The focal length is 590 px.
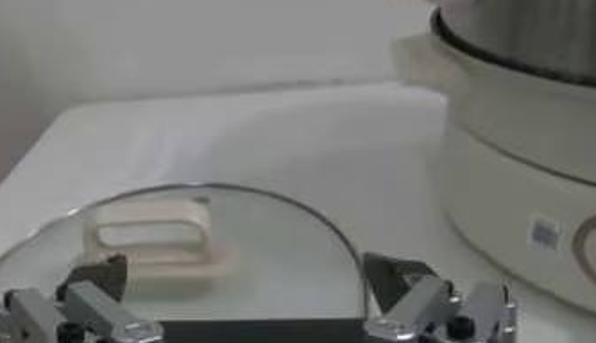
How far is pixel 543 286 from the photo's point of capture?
1.256ft

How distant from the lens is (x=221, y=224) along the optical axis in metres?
0.477

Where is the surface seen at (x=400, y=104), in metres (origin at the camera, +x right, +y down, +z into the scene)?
(0.111, -0.075, 0.670)

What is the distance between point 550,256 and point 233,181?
0.897 feet

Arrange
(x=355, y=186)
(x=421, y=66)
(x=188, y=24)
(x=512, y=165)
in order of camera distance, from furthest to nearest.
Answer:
(x=188, y=24)
(x=355, y=186)
(x=421, y=66)
(x=512, y=165)

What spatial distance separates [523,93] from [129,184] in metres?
0.355

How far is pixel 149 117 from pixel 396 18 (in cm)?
31.3

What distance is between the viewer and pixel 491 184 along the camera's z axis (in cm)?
38.8

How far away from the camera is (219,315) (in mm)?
388

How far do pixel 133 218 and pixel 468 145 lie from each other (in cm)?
22.2

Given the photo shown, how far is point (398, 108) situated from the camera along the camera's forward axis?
0.666 m

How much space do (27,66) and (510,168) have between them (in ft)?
1.986

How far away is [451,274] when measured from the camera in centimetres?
42.0

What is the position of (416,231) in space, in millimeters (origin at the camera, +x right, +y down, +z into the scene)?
(87, 44, 463)

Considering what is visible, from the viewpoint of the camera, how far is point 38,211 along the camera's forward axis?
51.0 cm

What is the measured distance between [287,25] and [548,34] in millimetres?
427

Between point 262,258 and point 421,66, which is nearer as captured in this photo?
point 421,66

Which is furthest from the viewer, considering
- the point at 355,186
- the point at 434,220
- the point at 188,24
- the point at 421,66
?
the point at 188,24

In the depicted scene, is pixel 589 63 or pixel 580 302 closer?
pixel 589 63

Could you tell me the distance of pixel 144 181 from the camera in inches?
21.72

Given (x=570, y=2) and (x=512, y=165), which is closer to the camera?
(x=570, y=2)

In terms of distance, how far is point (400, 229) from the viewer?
466 millimetres

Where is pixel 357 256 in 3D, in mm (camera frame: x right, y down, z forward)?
(40, 59, 430)
